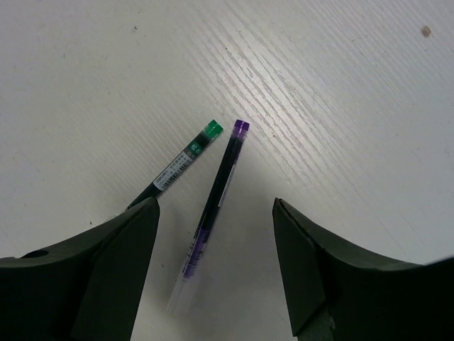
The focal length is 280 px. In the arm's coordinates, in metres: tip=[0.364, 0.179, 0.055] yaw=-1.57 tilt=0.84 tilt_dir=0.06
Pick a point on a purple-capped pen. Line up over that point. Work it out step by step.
Purple-capped pen: at (181, 295)
Spot straight below the gripper: (221, 196)
Offset right in the image: about -0.029 m
Offset up in the image: about -0.072 m
Image right, in the arm's axes = (cos(yaw), sin(yaw)) = (cos(-1.57), sin(-1.57)) = (0.001, -1.000)
Image up, in the arm's axes = (-sin(yaw), cos(yaw)) = (1.000, 0.001)
Move = offset right * image right + offset up * image up = -0.029 * (0.001, -1.000) + (-0.072) * (1.000, 0.001) = (-0.072, 0.029) m
Target = tip + move = (0.364, 0.179) + (-0.072, 0.029) = (0.292, 0.208) m
Distance to move = sqrt((-0.072)^2 + 0.029^2) = 0.078 m
Lined up before moving (within 0.02 m)? 0.078 >= 0.02, so no
